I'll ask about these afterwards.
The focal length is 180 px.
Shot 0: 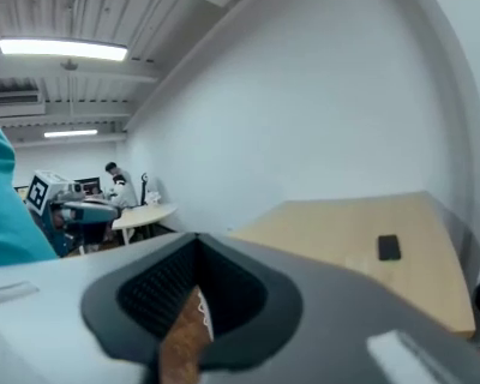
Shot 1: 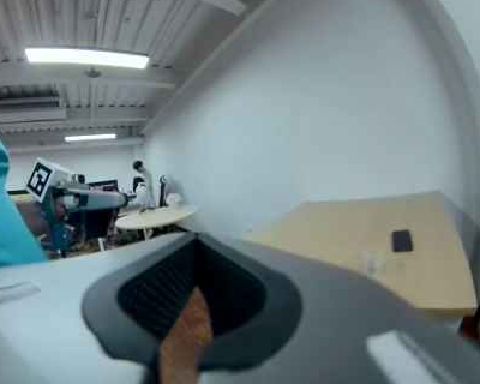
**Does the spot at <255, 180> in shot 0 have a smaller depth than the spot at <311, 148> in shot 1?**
No.

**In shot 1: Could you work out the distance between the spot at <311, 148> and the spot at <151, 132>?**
3.73 m.

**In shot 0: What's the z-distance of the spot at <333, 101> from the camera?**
1.09 m.

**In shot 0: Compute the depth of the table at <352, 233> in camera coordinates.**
0.76 m.

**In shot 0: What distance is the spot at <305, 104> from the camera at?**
1.21 m.

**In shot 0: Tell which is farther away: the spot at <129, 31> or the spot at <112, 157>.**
The spot at <112, 157>.

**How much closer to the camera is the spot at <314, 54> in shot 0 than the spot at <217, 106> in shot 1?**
1.01 m.

